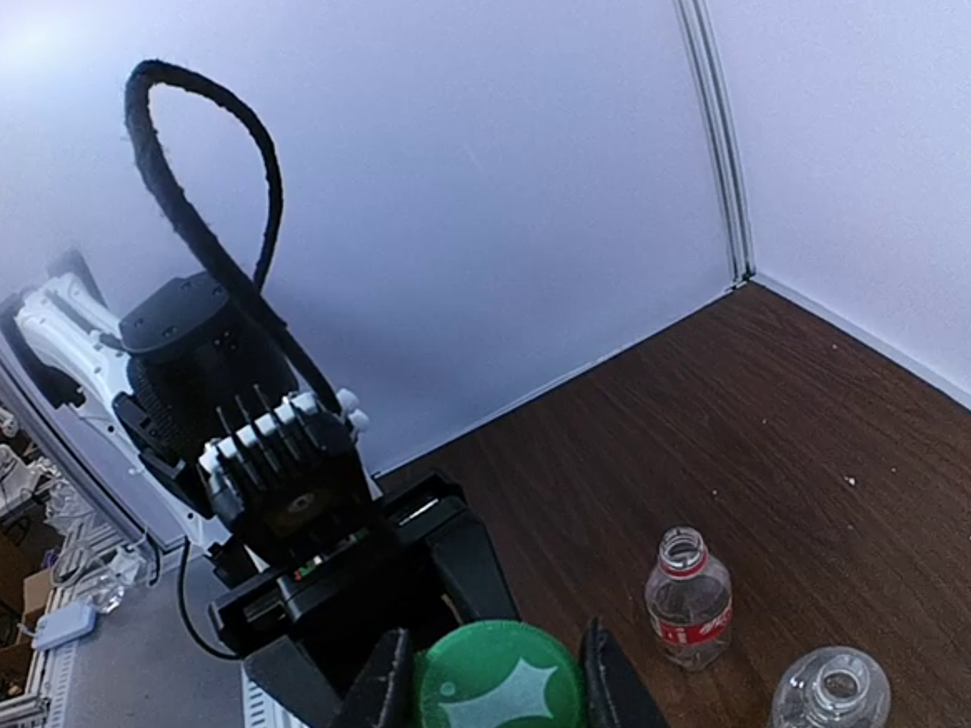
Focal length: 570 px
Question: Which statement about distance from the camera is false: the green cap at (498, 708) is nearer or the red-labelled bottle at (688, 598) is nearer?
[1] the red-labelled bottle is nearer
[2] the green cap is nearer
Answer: [1] the red-labelled bottle is nearer

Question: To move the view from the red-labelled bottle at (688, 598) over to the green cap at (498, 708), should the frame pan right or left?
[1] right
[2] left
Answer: [2] left

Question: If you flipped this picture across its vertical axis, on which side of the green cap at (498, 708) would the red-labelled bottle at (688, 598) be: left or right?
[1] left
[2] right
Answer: [1] left

